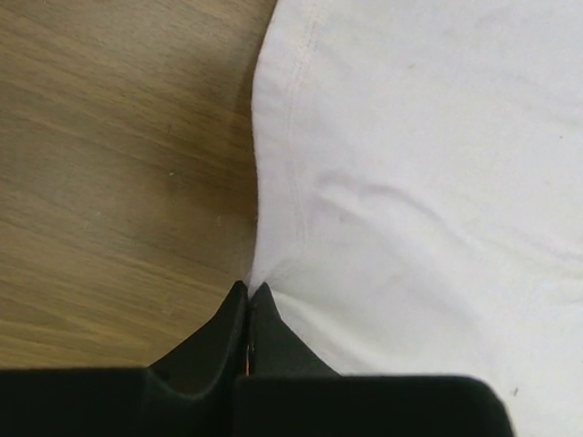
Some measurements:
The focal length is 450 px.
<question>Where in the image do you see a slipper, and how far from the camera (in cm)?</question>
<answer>Not in view</answer>
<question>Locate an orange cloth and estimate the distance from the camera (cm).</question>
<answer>Orange cloth not found</answer>
